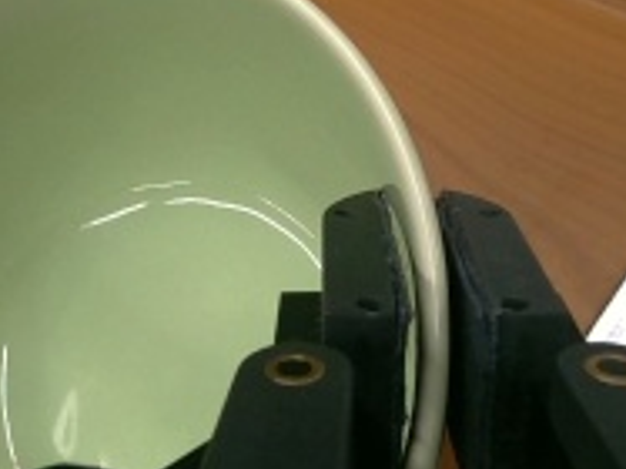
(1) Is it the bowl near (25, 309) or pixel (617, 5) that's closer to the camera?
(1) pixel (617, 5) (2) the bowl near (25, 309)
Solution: 2
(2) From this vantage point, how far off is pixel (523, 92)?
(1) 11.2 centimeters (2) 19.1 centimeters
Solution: 2
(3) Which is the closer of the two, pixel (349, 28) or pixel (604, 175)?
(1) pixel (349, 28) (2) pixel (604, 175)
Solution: 2
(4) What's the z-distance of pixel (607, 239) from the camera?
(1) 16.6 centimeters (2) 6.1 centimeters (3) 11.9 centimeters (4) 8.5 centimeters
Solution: 1
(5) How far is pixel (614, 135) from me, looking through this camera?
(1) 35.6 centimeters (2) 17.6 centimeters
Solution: 2
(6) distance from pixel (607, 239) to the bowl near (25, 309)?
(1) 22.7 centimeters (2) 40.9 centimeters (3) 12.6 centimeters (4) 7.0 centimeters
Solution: 3
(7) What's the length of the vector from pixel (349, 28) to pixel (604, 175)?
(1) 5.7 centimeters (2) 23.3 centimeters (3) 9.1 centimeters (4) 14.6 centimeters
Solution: 3
